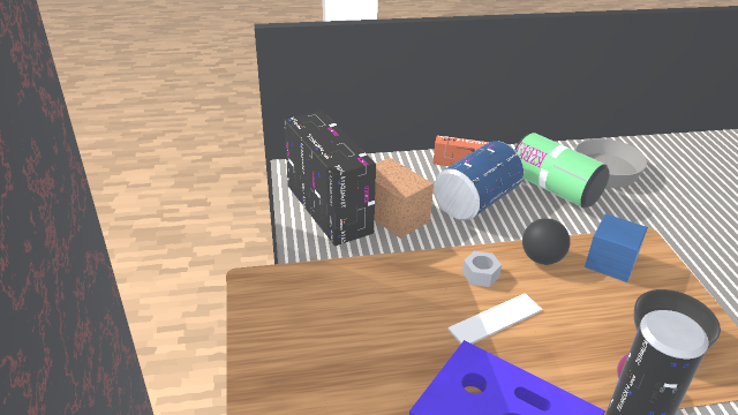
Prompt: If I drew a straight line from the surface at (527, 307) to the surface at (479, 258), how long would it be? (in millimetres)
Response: 84

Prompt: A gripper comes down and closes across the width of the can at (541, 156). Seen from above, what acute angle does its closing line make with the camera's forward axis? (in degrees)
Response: 46

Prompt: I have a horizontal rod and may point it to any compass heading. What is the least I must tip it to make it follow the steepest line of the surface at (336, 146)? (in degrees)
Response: 0

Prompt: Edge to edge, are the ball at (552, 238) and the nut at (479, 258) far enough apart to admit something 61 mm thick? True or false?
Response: False.

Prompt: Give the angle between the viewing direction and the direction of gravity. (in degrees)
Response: 54

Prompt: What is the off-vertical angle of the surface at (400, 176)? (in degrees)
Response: 90

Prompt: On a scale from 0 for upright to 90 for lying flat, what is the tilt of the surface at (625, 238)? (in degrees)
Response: 89

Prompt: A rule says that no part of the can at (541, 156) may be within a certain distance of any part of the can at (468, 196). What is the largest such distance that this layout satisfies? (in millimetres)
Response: 20

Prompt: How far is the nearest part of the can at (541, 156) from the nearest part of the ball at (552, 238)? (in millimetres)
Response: 86

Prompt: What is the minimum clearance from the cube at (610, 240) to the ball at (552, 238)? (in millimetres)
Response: 23

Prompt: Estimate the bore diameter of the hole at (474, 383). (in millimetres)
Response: 25

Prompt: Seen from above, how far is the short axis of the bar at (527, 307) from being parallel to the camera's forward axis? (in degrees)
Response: 30

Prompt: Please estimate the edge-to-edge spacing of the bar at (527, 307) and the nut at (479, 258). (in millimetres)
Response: 30

